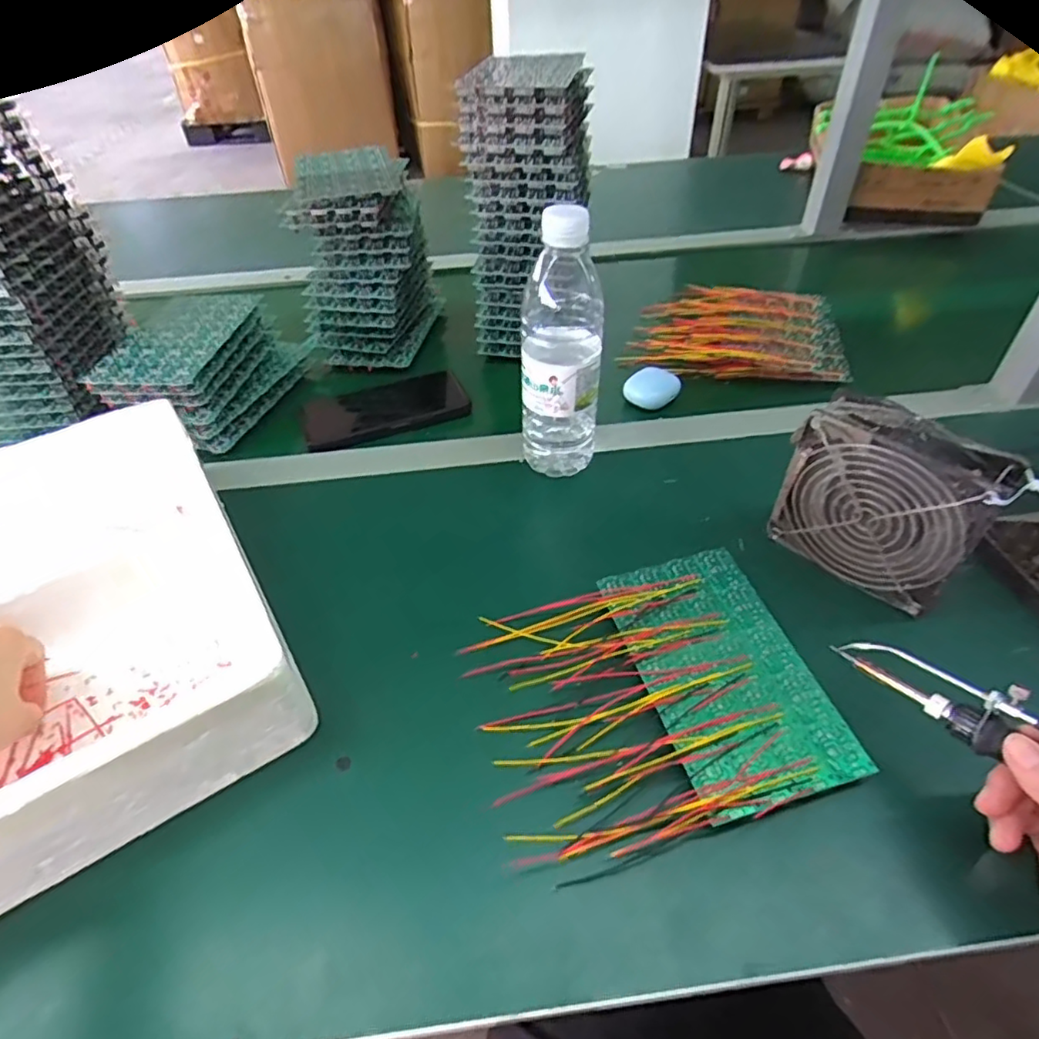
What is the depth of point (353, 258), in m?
0.631
